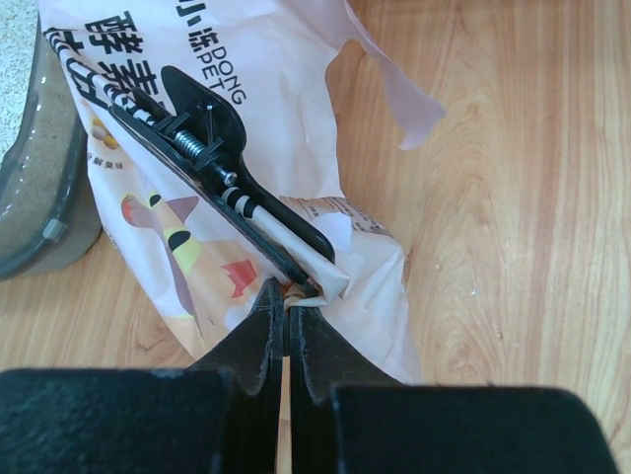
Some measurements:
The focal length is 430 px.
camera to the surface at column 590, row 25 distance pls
0.285 metres

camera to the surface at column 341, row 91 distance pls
0.310 metres

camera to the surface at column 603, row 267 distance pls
0.245 metres

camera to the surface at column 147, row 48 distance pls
0.192 metres

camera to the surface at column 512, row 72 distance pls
0.287 metres

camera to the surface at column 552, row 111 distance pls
0.275 metres

